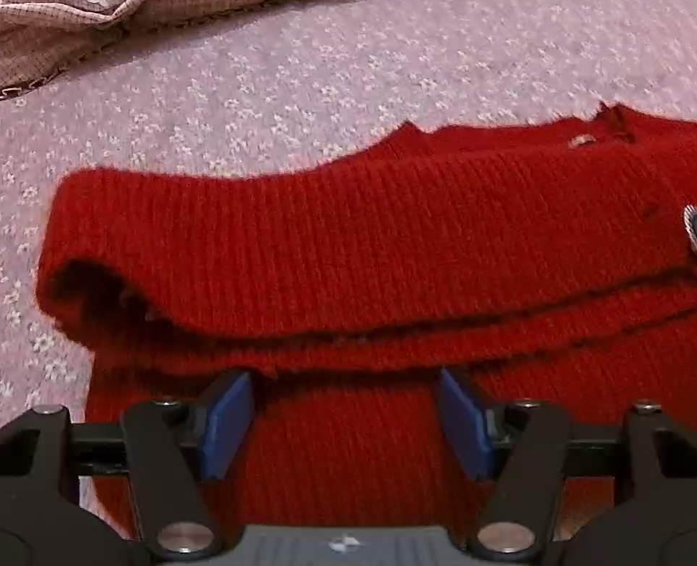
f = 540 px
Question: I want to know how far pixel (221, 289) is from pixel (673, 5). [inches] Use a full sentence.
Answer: The direct distance between pixel (221, 289) and pixel (673, 5) works out to 23.4 inches.

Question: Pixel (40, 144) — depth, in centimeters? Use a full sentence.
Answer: From where the picture was taken, pixel (40, 144) is about 35.8 centimeters away.

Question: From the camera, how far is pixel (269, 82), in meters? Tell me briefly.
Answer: Pixel (269, 82) appears at a camera distance of 0.381 meters.

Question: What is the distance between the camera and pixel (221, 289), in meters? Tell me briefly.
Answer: The distance from the camera to pixel (221, 289) is 0.142 meters.

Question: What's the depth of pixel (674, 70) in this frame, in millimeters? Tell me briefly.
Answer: Pixel (674, 70) sits 373 millimeters from the camera.

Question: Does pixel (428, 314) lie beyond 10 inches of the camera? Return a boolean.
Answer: False

